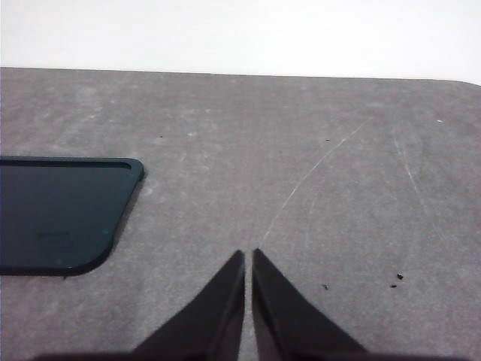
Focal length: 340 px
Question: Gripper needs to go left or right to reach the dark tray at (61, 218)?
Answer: left

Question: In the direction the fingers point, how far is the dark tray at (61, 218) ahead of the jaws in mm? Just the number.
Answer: 165

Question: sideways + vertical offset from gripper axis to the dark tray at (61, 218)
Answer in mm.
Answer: 164 left; 69 down

